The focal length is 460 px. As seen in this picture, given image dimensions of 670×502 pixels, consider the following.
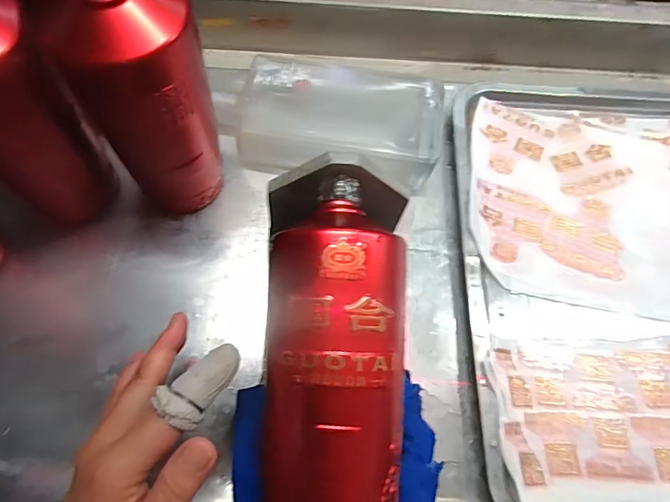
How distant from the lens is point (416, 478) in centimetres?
28.2

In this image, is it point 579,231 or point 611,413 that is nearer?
point 611,413

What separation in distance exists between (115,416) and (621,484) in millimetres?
349

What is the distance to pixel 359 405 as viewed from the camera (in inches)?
9.89

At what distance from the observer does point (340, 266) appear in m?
0.244

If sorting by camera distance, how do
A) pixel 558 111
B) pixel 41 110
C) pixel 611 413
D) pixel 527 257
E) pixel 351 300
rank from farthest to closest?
pixel 558 111 > pixel 527 257 > pixel 611 413 > pixel 41 110 > pixel 351 300

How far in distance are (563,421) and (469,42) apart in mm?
378

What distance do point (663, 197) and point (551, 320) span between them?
0.551 ft

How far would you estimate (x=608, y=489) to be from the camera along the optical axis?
13.54 inches

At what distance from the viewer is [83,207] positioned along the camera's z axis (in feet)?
1.210

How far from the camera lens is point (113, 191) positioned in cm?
37.6

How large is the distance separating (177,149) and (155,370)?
160mm

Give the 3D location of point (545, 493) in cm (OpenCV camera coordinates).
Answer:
(14.5, 17.0, 33.7)

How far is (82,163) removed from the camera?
0.344 meters

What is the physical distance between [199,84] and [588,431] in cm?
37.4

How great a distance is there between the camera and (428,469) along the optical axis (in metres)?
0.298

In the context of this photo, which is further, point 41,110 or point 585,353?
point 585,353

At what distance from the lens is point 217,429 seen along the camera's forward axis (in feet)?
1.105

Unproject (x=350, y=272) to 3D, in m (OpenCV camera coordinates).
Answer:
(0.007, 0.012, 0.245)

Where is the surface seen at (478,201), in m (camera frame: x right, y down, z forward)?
(0.123, -0.043, 0.417)

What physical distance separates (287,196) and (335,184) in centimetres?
4.2

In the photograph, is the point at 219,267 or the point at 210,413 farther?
the point at 219,267

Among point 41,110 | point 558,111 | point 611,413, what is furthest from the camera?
point 558,111
